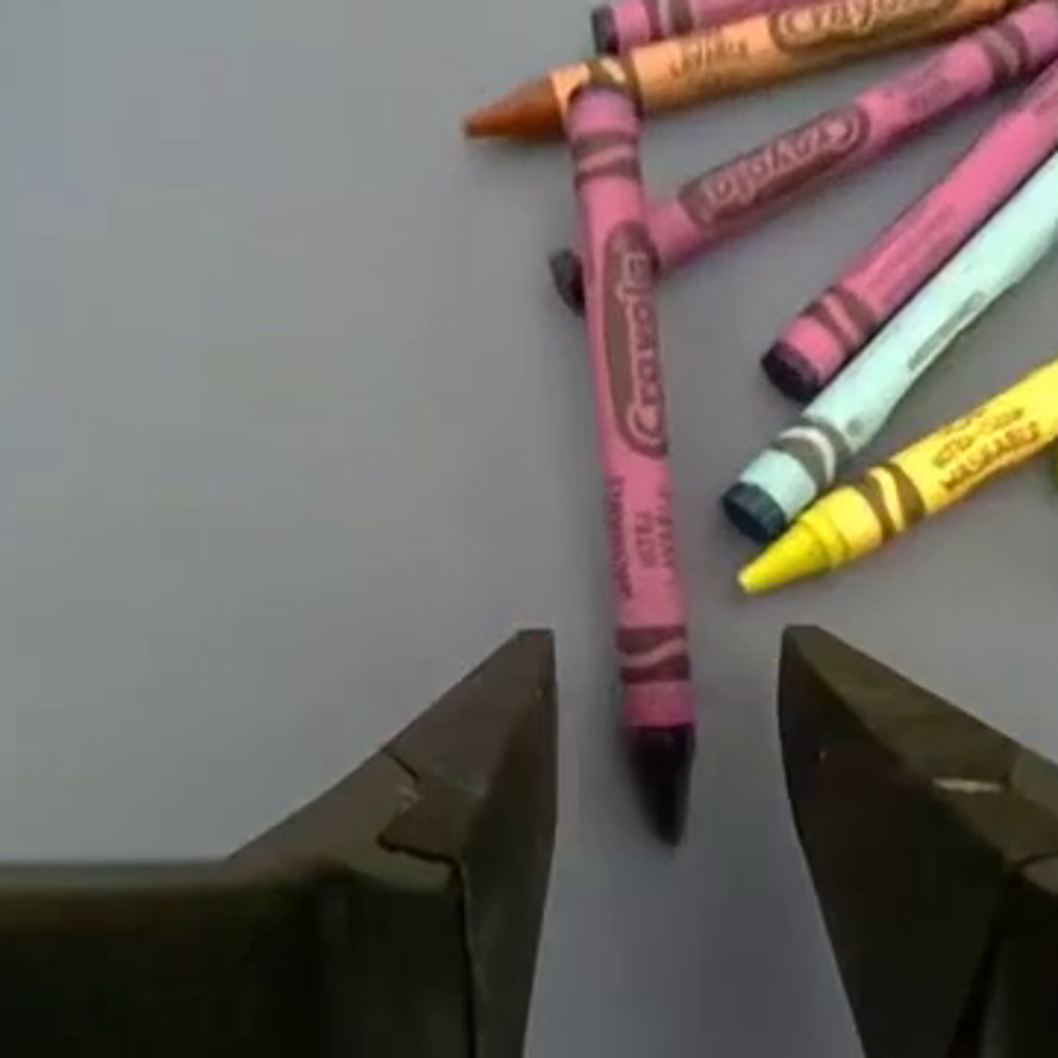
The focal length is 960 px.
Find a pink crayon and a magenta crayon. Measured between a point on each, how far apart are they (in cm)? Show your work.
Pink crayon: pixel (1021, 142), depth ≈ 12.7 cm
Magenta crayon: pixel (601, 113), depth ≈ 12.0 cm
Offset in the image plane ≈ 5.6 cm
Depth offset = 12.7 - 12.0 = 0.7 cm
Total distance = √(offset in the image plane² + depth offset²) = √(5.6² + 0.7²) = 5.6 cm
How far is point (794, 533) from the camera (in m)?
0.116
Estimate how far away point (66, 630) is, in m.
0.121
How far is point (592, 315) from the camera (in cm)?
11.9
